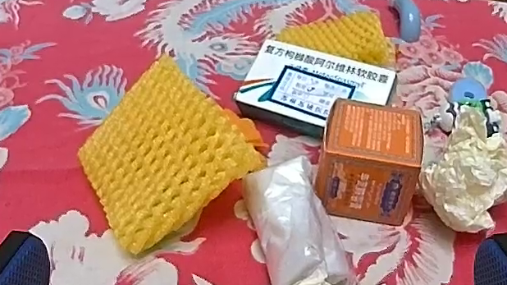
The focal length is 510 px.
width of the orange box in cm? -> 4.8cm
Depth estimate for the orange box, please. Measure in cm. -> 23.3cm
